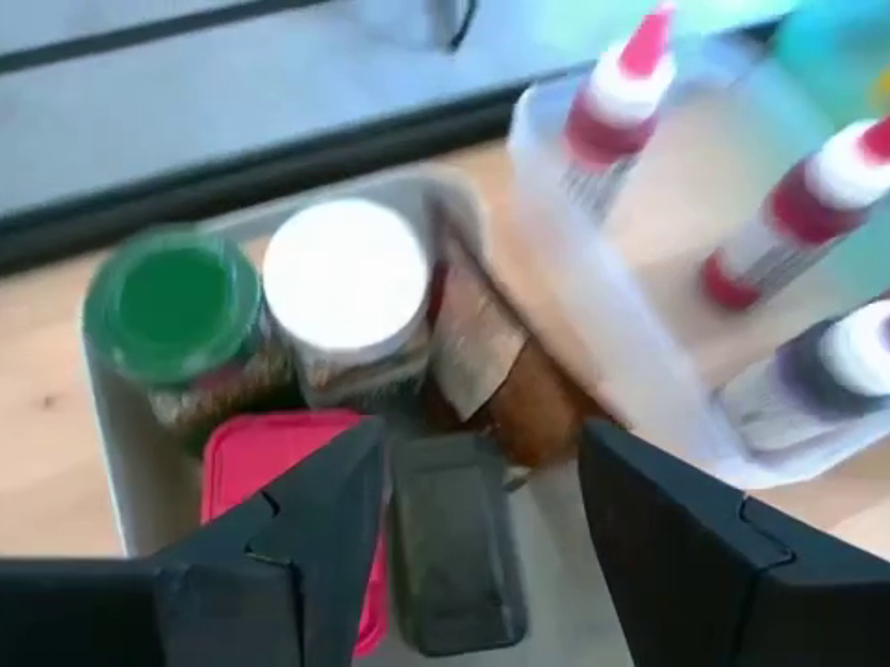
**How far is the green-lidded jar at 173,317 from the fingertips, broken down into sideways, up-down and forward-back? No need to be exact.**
left by 74 millimeters; up by 9 millimeters; forward by 48 millimeters

